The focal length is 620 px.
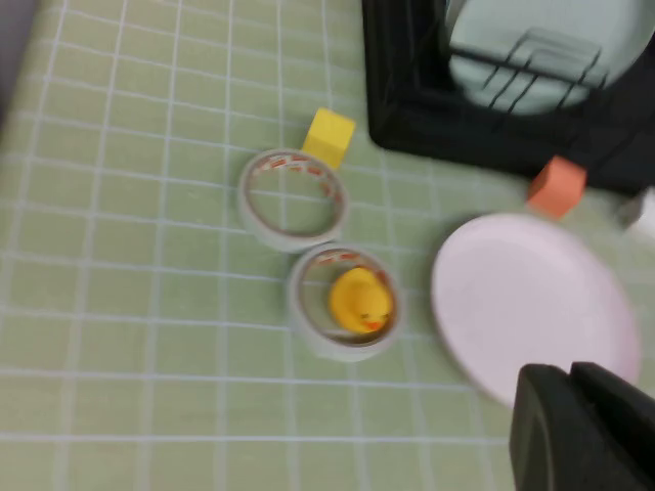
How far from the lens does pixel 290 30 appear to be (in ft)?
2.065

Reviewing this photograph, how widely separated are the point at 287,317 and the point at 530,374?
0.366 meters

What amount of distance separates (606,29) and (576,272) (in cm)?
22.3

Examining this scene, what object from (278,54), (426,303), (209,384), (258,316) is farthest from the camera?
(278,54)

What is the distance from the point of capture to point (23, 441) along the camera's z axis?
0.378 meters

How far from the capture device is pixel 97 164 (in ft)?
1.593

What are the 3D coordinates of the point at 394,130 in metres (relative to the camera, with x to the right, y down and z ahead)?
(0.065, -0.113, 0.567)

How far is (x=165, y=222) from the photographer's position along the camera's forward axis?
477mm

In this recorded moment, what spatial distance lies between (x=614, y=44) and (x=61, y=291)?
0.523m

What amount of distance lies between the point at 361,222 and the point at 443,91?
0.171 m

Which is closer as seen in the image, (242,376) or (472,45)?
(242,376)

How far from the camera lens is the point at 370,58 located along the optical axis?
623 millimetres

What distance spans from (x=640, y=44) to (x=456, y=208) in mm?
225

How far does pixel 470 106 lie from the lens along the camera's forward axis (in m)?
0.597

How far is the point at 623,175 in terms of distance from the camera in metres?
0.621

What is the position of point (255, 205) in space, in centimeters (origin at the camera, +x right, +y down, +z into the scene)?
(-5.6, -4.0, 50.9)

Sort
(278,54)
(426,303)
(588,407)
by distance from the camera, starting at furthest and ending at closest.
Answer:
(278,54)
(426,303)
(588,407)

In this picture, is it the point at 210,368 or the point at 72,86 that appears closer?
the point at 210,368

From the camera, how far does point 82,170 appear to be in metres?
0.479

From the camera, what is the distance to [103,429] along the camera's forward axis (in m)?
0.394

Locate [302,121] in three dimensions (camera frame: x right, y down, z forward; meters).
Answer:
(-0.020, -0.123, 0.571)

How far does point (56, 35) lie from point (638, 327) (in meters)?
0.575

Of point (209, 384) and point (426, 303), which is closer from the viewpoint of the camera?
point (209, 384)
